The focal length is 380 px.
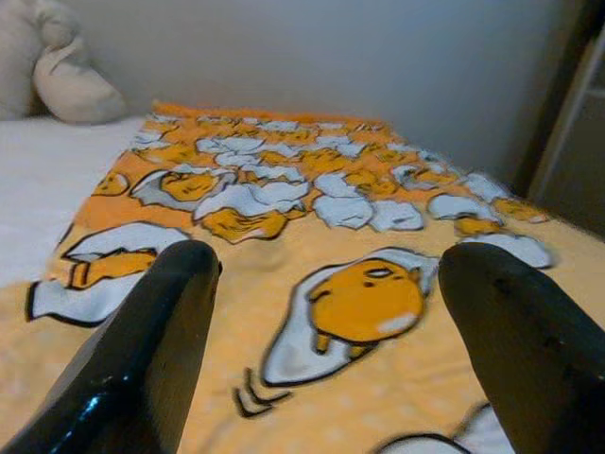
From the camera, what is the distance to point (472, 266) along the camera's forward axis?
0.296 ft

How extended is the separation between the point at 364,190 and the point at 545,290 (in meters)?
0.662

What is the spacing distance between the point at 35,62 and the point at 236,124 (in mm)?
534

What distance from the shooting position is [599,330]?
0.064 metres

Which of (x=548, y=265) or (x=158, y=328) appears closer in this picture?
(x=158, y=328)

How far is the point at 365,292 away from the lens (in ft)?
1.362

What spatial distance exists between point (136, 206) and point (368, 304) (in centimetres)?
38.5

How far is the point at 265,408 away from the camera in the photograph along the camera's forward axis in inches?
10.83

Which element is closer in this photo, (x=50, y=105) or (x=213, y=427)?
(x=213, y=427)

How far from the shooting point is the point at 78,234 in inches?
19.56

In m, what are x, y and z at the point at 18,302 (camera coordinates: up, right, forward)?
(-0.067, -0.246, 0.331)

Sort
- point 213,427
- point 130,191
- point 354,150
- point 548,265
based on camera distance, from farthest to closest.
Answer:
point 354,150 → point 130,191 → point 548,265 → point 213,427

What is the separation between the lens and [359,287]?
0.424 meters

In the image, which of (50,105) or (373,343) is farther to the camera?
(50,105)

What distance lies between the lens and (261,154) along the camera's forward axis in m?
0.889

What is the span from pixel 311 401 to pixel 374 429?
4.9cm

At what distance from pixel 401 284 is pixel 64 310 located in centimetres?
33.5

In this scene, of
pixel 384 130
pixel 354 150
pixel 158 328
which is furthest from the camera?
pixel 384 130

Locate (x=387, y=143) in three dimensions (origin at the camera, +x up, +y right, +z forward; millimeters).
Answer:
(230, 241, 1085)

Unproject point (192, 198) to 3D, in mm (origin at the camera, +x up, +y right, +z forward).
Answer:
(43, -179, 625)

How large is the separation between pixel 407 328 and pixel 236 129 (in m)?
0.864

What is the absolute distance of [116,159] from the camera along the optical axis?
0.795 m

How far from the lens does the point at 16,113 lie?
1.019 meters
